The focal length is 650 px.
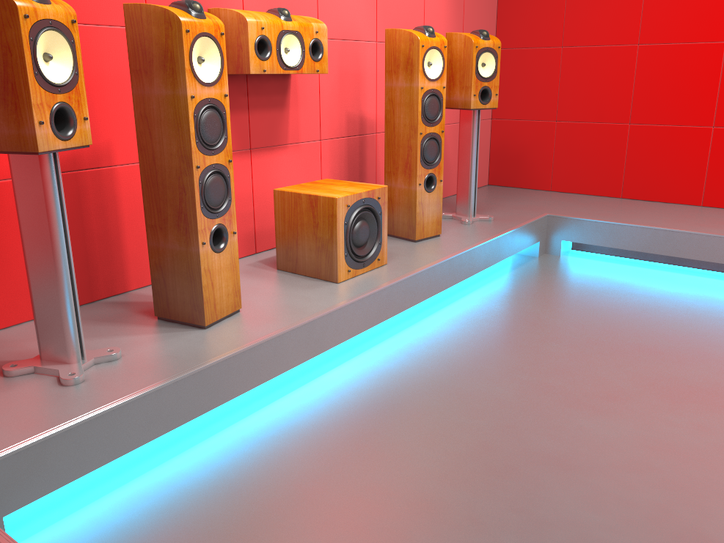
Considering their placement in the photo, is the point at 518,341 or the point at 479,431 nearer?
the point at 479,431

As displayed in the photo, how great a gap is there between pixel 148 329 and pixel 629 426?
1.61 m

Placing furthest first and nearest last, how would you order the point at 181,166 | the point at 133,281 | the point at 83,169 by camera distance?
the point at 133,281 → the point at 83,169 → the point at 181,166

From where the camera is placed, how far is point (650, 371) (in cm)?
246

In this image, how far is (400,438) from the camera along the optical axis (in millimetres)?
2005

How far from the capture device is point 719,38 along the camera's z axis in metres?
3.92

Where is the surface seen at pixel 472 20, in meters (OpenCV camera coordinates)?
(0.75, -1.70, 4.42)

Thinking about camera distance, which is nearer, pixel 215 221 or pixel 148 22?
pixel 148 22

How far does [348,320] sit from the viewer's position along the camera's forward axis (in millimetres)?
2478

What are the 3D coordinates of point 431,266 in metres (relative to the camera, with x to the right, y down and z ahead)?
(0.31, -0.02, 2.92)

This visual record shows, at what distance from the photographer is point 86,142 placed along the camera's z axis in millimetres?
1787

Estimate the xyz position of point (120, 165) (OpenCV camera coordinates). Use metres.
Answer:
(-0.92, -0.40, 2.47)

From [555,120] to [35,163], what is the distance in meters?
3.75

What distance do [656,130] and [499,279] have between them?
5.46 ft

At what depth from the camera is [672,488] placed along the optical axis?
1763 millimetres

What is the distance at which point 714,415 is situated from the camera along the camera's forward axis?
2.14 metres

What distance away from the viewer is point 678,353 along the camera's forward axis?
8.56 feet

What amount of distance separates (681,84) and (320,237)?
280 centimetres

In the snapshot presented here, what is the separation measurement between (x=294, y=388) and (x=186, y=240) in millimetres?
649

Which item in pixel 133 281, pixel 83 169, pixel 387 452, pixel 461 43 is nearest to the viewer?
pixel 387 452

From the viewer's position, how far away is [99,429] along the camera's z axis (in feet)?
5.47

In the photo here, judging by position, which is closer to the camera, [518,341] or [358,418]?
[358,418]

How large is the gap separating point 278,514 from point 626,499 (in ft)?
2.99
